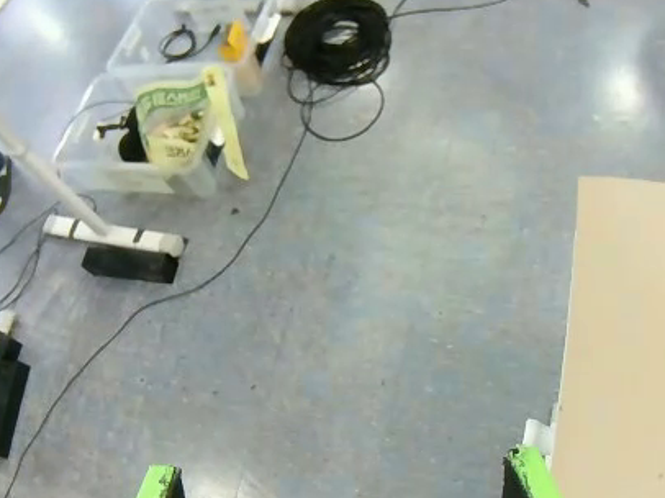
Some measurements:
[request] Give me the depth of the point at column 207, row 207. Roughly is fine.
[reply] Approximately 65 inches.
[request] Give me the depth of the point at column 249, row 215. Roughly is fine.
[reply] Approximately 63 inches.
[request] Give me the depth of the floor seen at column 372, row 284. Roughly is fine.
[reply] Approximately 56 inches.
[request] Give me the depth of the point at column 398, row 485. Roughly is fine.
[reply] Approximately 47 inches.
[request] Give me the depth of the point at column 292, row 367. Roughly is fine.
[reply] Approximately 54 inches.
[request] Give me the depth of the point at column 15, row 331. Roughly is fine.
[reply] Approximately 65 inches.
